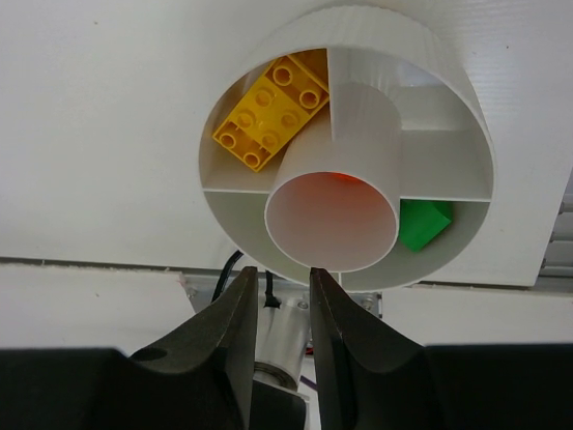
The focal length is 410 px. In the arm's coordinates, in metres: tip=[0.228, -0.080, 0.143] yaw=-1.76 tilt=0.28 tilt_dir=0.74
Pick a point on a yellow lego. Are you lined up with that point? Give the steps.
Yellow lego: at (290, 91)
Where the gripper would land: (338, 96)
Offset right in the picture ≈ -0.015 m
Offset up in the picture ≈ 0.033 m
Picture right, in the arm's axes = (cos(yaw), sin(yaw)) = (cos(-1.76), sin(-1.76)) = (-0.188, -0.982)
Picture up, in the arm's axes = (-sin(yaw), cos(yaw)) = (0.982, -0.188)
Move = offset right × picture right + offset up × picture up = -0.015 × (-0.188, -0.982) + 0.033 × (0.982, -0.188) = (0.035, 0.009) m
Target = tip + move = (0.228, -0.080) + (0.035, 0.009) = (0.263, -0.071) m
Length of the move = √(0.035² + 0.009²) = 0.036 m
Lined up (within 0.02 m)? 0.036 ≥ 0.02, so no
